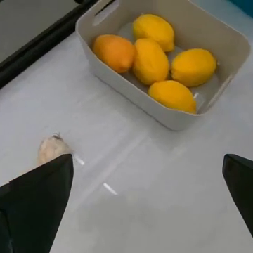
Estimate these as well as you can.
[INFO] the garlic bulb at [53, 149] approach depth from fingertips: 15.5 cm
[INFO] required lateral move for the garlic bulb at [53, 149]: Left
